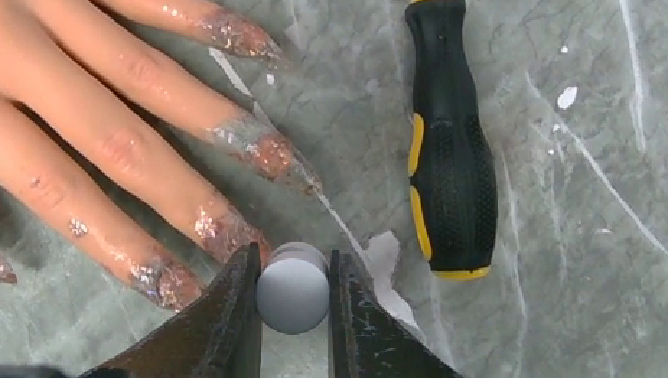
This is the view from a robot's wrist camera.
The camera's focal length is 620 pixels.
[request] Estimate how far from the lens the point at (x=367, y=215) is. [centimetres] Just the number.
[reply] 19.8
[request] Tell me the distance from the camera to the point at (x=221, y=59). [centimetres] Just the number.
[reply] 18.9
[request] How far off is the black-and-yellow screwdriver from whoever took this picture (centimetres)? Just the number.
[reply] 17.7
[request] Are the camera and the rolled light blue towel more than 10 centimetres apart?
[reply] no rolled light blue towel visible
